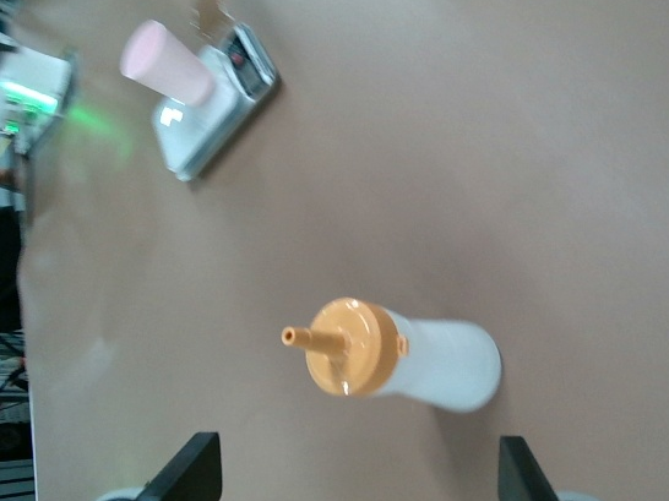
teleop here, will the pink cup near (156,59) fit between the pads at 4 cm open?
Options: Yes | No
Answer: No
